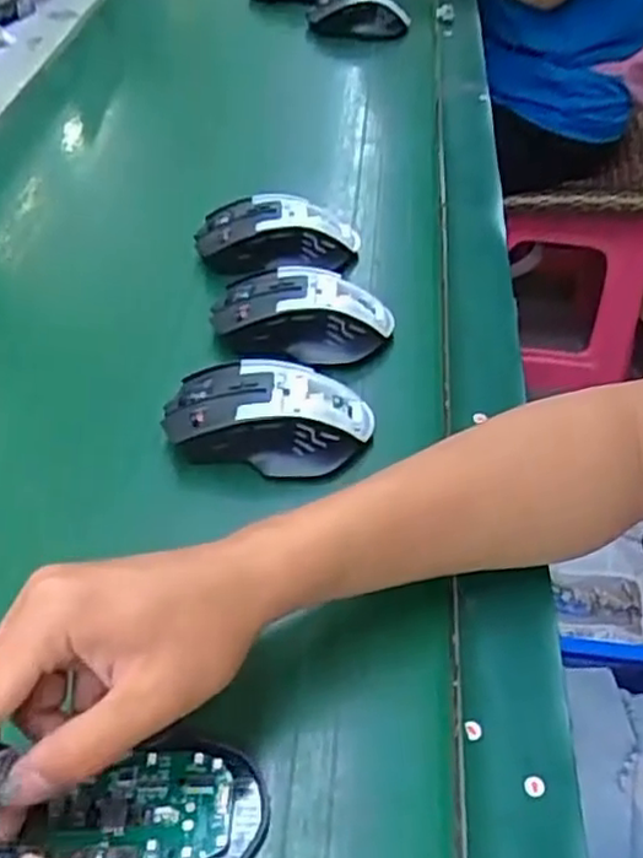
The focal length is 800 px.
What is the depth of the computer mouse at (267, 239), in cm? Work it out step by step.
Edge pixels: (194, 238), (356, 231)
Physical size ≈ 11.9 cm
Apparent size = √((356 − 194)² + (238 − 231)²) = 162 px
Depth = focal length × physical size / apparent size = 800 × 11.9 / 162 = 58.8 cm
